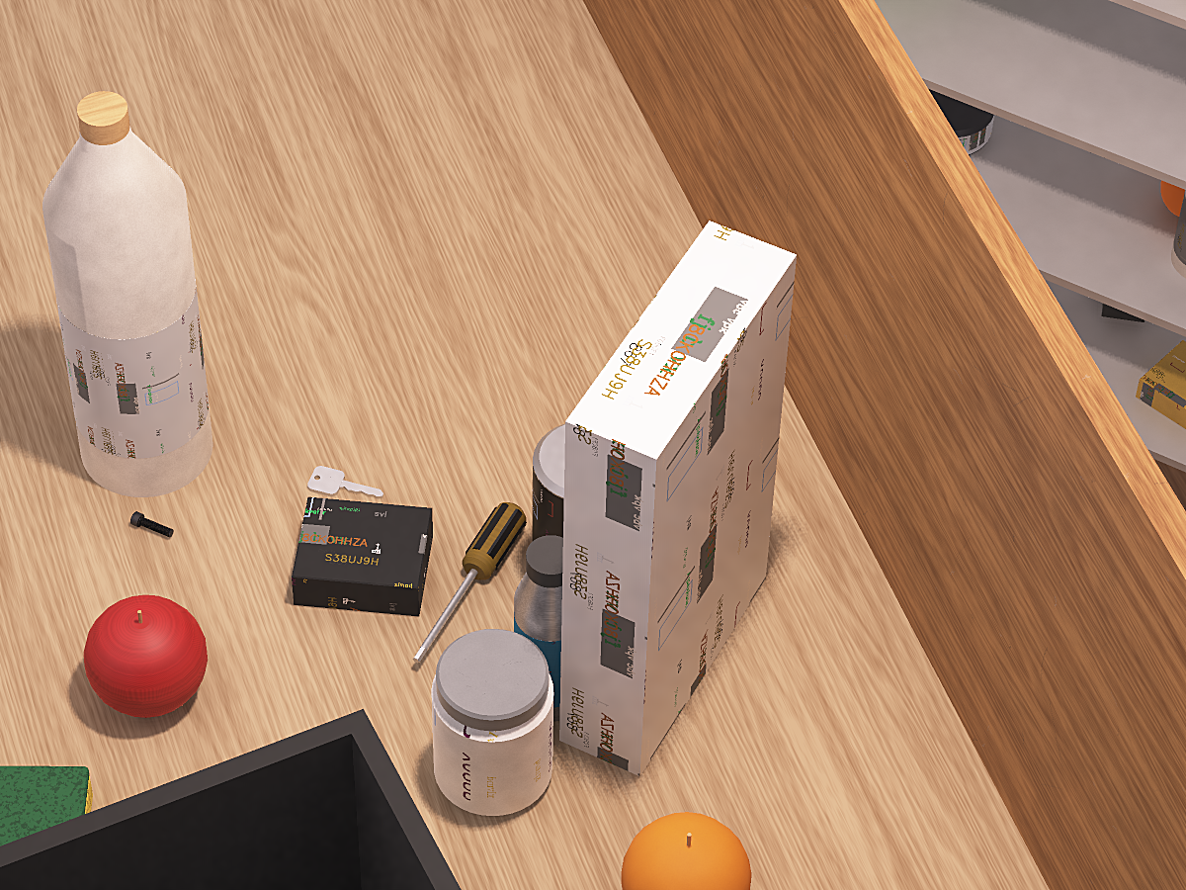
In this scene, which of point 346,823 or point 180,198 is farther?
point 180,198

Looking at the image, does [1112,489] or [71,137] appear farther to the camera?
[71,137]

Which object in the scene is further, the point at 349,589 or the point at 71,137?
the point at 71,137

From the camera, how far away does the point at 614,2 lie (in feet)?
7.839

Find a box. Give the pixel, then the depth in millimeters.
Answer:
(671, 494), 1832 millimeters

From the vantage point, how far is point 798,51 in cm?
202.1

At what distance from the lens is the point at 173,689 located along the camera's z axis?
6.541ft

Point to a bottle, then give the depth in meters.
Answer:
(127,307), 2.007 meters

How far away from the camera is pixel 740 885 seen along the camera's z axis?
1900 millimetres

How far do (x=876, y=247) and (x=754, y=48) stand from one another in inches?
7.85

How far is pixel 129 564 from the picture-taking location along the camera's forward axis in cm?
211.1

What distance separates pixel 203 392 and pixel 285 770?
0.429 metres

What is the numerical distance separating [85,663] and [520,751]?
28.2 cm

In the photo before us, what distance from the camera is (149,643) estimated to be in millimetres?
1985

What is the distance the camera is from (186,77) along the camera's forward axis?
94.78 inches

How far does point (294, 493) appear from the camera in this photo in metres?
2.151

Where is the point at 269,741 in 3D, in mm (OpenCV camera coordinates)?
(-201, 184, 2022)

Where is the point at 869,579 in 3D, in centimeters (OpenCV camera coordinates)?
(17.9, 8.8, 211.4)

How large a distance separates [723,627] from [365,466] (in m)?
0.278
